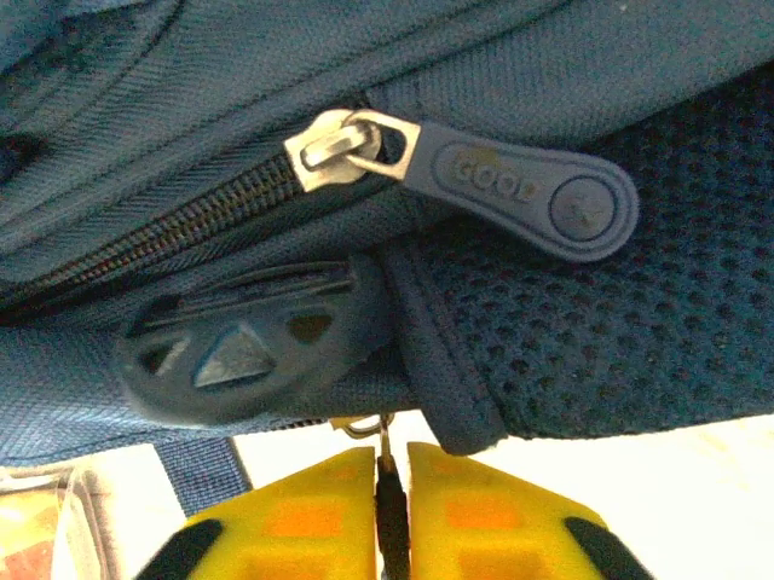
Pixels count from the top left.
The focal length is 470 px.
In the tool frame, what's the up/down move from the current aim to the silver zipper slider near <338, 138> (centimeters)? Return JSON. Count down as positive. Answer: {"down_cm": -6.2}
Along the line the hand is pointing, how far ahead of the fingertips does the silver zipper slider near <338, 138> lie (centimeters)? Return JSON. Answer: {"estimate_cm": 0.9}
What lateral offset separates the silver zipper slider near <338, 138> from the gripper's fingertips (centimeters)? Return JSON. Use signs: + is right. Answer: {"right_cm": -0.9}
